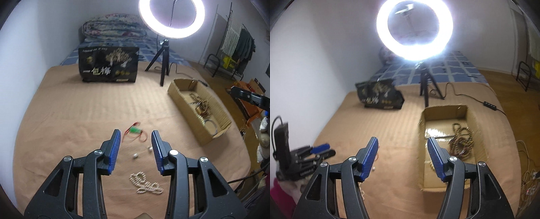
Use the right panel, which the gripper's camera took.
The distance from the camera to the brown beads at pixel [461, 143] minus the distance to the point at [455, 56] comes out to -28.6 inches.
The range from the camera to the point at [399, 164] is 11.4 inches.
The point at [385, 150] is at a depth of 13.3 inches.
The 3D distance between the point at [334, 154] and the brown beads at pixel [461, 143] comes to 13.2 inches.
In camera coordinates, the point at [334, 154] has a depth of 7.6 inches.
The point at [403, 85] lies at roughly 25.7 inches from the camera.
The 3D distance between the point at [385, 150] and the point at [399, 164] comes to 2.9 inches.
